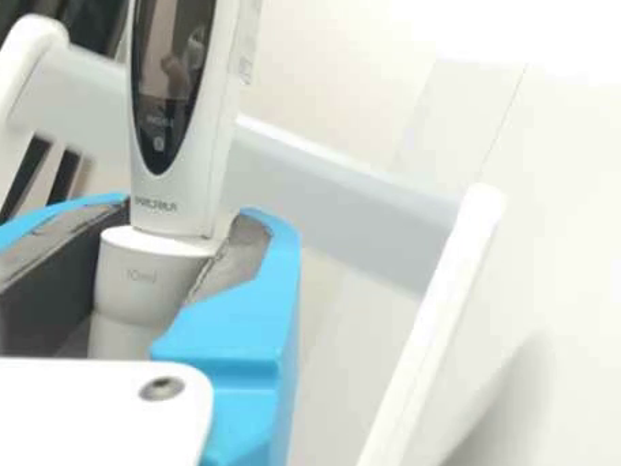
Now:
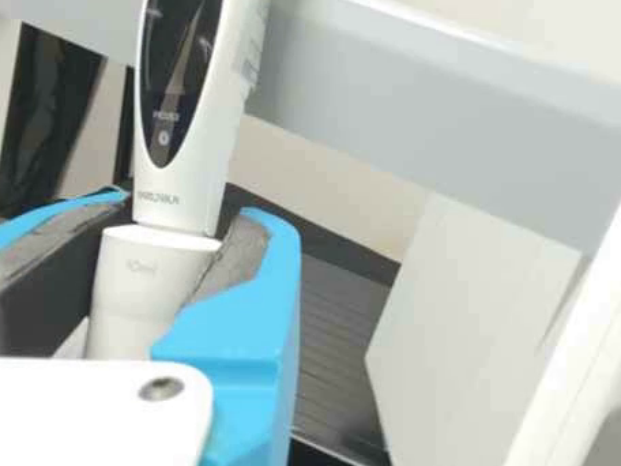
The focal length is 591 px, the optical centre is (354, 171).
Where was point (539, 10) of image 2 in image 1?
[412, 165]
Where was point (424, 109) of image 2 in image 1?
[322, 207]
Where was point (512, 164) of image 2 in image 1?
[375, 243]
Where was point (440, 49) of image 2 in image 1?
[334, 171]
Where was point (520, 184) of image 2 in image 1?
[380, 256]
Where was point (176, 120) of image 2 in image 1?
moved
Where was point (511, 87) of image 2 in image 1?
[375, 196]
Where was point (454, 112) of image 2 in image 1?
[341, 209]
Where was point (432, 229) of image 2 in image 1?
[329, 339]
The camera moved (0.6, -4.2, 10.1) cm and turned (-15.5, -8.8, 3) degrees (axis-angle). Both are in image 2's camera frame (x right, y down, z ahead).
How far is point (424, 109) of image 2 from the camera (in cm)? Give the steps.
In image 1: (322, 207)
Lens distortion: small
With the camera's turn undone = (322, 207) rotated by (15.5, 8.8, -3) degrees = (411, 44)
Parallax in y = 44 − 109 = -65 px
Pixels from centre = 44 − 171 = -127 px
Depth = (focal length × move down − pixels from centre × move ahead) / parallax = (591 × (-4.2) − (-127) × 10.1) / (-65) = (-2482.2 − (-1282.7)) / (-65) = -1199.5 / (-65) = 18.5 cm
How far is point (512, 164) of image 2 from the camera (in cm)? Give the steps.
In image 1: (375, 243)
Lens distortion: small
With the camera's turn undone = (375, 243) rotated by (15.5, 8.8, -3) degrees = (467, 78)
Parallax in y = 78 − 164 = -86 px
Pixels from centre = 78 − 171 = -93 px
Depth = (focal length × move down − pixels from centre × move ahead) / parallax = (591 × (-4.2) − (-93) × 10.1) / (-86) = (-2482.2 − (-939.3)) / (-86) = -1542.9 / (-86) = 17.9 cm
